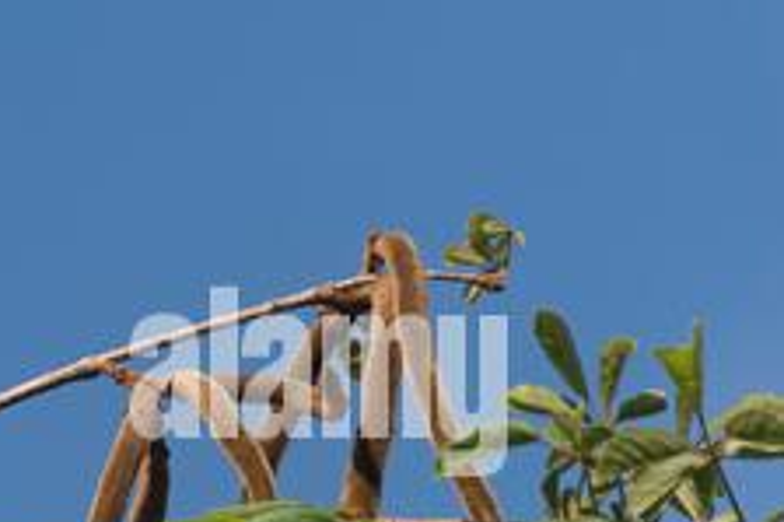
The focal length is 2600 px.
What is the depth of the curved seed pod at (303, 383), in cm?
435.2
